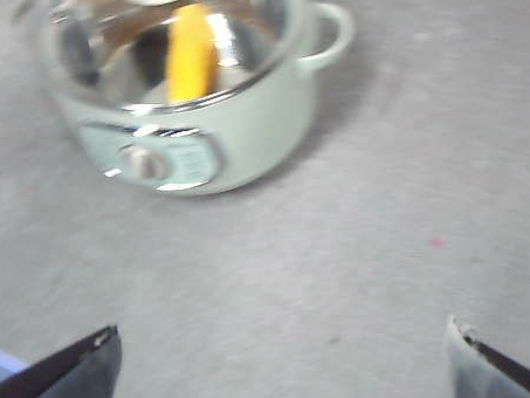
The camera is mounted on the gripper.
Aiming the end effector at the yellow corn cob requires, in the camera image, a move up.
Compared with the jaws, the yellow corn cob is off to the left.
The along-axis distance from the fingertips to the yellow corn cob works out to 41 cm.
